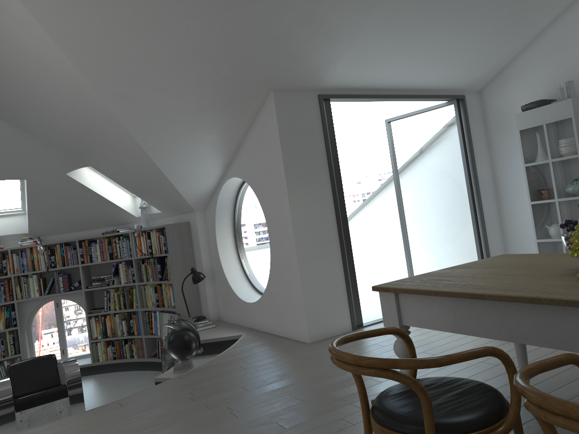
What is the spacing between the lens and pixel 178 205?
264 inches

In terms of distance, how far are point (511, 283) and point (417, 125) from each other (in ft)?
121

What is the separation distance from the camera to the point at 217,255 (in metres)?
6.51

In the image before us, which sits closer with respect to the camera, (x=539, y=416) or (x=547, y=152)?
(x=539, y=416)

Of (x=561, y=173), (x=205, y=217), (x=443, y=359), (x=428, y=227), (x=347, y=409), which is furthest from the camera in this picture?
(x=428, y=227)

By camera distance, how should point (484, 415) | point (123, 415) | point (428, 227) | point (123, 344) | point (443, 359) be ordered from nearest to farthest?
point (443, 359) → point (484, 415) → point (123, 415) → point (123, 344) → point (428, 227)

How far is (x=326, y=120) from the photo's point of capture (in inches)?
203

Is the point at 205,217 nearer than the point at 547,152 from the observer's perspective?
Yes

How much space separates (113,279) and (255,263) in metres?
14.3

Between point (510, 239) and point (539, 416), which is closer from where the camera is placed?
point (539, 416)

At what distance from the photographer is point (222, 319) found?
6.59 metres

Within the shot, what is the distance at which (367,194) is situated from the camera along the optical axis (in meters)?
20.7

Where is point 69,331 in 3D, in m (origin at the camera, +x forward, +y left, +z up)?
(29.38, 12.88, -7.63)

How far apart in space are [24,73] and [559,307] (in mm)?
4296

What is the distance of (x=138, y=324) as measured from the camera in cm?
738

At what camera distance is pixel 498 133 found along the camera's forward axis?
6.20m

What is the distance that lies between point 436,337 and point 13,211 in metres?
6.38

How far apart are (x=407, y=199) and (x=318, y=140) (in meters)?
22.8

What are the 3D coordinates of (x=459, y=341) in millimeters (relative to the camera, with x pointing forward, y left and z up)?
(4098, -1394, -1142)

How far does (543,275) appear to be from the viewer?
2102 millimetres

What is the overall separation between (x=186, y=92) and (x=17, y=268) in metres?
4.66

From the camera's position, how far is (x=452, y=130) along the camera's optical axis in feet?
86.6

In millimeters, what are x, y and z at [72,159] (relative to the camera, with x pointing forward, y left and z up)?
(6363, 2760, 545)
